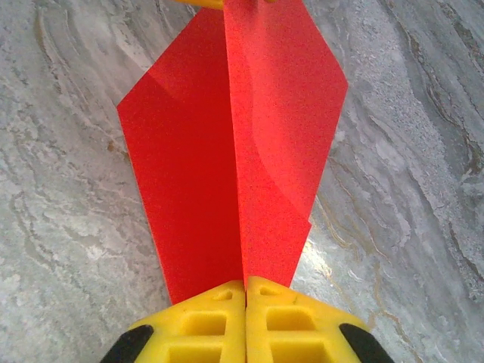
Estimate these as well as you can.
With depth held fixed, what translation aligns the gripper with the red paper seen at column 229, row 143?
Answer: 7 millimetres left / 31 millimetres up.
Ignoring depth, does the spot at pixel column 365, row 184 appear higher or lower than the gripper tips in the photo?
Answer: Higher.
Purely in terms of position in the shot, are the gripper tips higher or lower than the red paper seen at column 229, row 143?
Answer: Lower.
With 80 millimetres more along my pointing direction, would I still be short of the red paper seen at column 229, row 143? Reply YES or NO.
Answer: NO.
